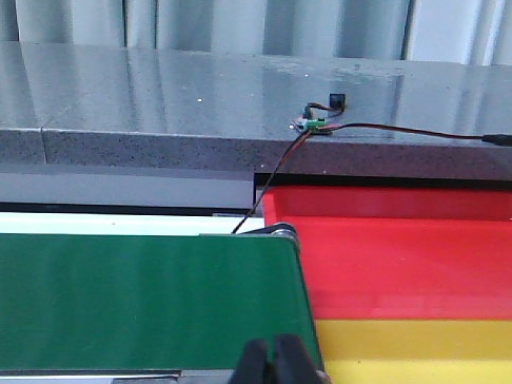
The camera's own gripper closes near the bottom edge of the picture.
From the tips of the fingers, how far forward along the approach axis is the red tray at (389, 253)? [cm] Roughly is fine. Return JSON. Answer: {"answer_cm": 39}
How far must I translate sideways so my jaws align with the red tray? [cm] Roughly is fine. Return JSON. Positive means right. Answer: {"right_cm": 12}
